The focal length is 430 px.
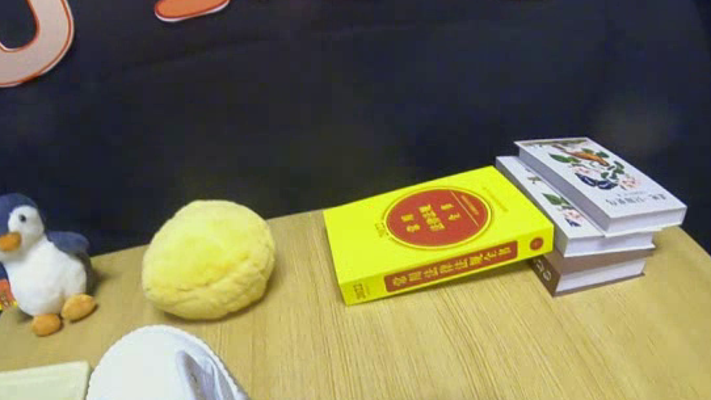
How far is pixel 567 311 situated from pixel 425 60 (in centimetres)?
45.7

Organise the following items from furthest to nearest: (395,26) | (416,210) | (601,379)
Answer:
(395,26) → (416,210) → (601,379)

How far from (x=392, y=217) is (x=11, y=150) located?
0.71 metres

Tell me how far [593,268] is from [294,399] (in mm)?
384

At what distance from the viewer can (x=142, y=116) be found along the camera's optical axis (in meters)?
0.65

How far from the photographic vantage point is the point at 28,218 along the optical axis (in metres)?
0.44

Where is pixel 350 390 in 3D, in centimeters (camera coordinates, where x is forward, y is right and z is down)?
(36.4, 0.3, 19.9)

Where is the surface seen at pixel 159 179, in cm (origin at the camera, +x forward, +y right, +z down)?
(70.8, -33.9, -5.4)

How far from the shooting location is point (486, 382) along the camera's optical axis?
36.0 cm

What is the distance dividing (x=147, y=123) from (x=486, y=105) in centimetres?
56.0

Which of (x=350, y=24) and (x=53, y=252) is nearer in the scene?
(x=53, y=252)

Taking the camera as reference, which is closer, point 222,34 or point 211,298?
point 211,298

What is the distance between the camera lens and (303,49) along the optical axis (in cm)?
62.7

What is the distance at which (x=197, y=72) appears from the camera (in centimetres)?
62.6

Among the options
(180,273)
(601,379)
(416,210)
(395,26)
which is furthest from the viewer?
(395,26)

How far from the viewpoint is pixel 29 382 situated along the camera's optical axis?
0.20 metres

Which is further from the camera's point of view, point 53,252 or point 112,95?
point 112,95

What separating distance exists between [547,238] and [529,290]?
0.237 feet

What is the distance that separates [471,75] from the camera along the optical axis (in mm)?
671

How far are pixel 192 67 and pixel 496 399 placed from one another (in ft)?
2.12

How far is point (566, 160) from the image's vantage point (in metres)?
0.60

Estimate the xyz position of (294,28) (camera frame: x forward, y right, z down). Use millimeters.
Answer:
(610, -72, -306)

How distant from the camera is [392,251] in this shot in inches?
19.07
